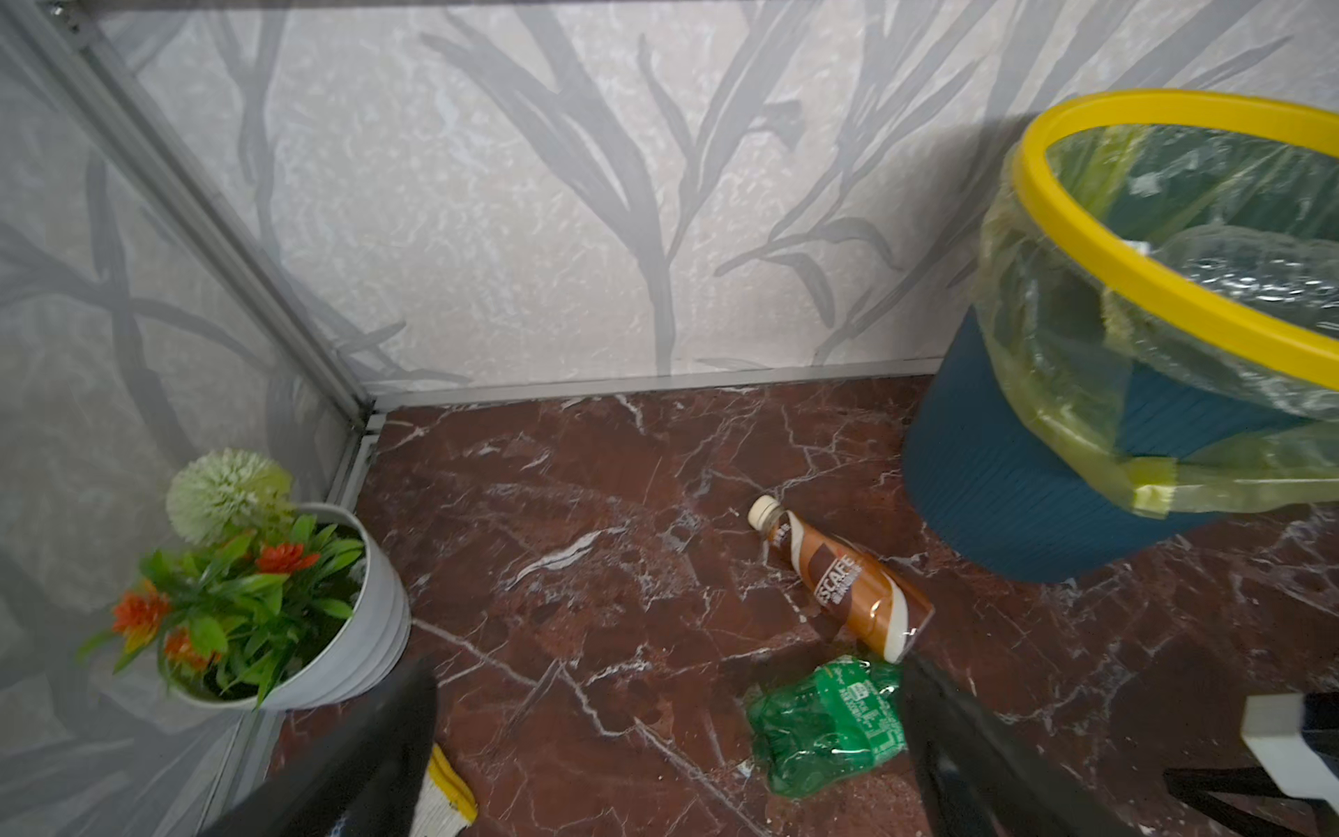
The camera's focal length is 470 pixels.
Is the brown bottle at (886, 612) closest to the right or left edge of the photo?
(A) right
(B) left
Answer:
A
To protect a centred gripper from the flower pot at (365, 649), on which side should a bumper pad go, right or left?
(A) right
(B) left
Answer:
B
For someone being photographed and looking back at this camera, is the brown bottle at (886, 612) on their right or left?
(A) left
(B) right
Answer:
A
